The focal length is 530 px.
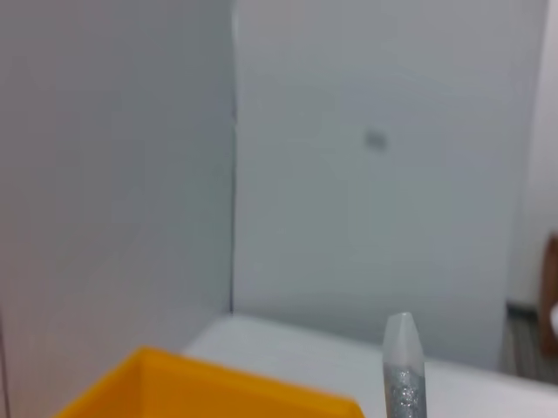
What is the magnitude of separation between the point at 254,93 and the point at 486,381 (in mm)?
476

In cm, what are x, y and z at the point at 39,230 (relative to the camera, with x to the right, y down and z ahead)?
(-18.9, 1.5, 43.5)

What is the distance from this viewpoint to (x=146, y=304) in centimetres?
59.1

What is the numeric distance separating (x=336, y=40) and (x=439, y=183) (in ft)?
0.788

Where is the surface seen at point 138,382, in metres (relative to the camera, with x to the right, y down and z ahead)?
(-0.109, 0.139, 0.435)

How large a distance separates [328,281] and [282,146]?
0.699 ft

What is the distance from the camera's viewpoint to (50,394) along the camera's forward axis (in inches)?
18.38

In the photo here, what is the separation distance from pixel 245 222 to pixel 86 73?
36.6cm

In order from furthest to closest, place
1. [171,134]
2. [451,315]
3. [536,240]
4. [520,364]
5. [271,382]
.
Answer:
[536,240] → [520,364] → [451,315] → [171,134] → [271,382]

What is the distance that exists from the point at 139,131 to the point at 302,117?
0.873 ft

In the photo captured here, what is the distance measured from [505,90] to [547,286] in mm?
1885

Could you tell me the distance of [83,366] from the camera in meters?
0.502

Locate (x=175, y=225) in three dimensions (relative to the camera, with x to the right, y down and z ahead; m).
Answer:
(-0.116, 0.017, 0.631)

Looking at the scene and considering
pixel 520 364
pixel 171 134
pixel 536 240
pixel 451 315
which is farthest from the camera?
pixel 536 240

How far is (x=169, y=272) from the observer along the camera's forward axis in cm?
62.8

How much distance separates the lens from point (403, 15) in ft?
2.259

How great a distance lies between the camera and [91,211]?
49.1cm

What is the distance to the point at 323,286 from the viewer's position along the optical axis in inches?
31.27

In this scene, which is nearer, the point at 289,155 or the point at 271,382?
the point at 271,382

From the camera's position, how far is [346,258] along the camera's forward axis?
780 mm

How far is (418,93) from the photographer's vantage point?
0.712 meters

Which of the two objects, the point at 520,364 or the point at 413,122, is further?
the point at 520,364
